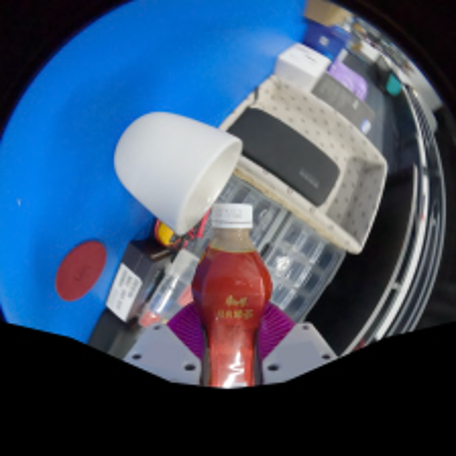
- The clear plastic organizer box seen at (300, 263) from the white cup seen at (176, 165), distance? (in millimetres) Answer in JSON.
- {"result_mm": 349}
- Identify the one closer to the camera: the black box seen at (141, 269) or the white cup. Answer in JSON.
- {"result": "white cup"}
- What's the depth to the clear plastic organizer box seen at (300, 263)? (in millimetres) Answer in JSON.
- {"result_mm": 366}
